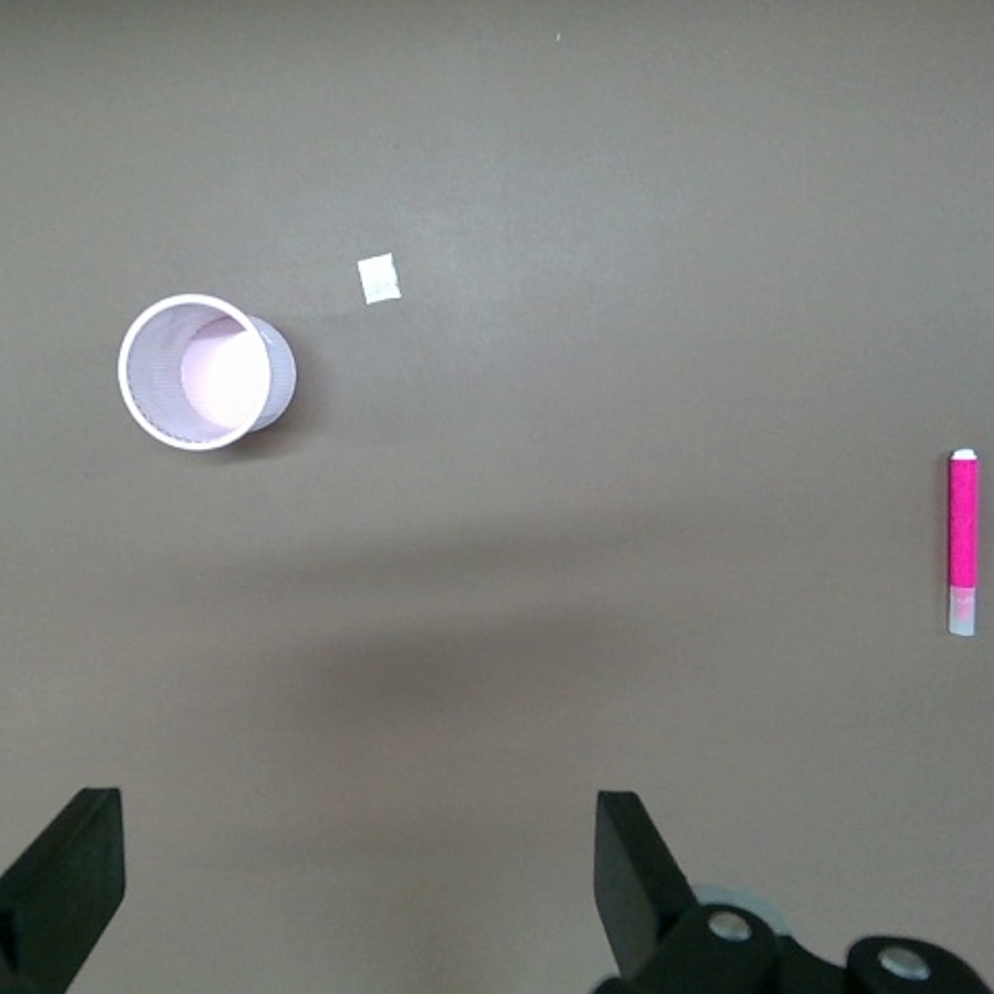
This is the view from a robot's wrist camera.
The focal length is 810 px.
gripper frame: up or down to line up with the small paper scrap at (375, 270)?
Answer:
up
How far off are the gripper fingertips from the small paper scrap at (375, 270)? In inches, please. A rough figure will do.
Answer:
roughly 18 inches
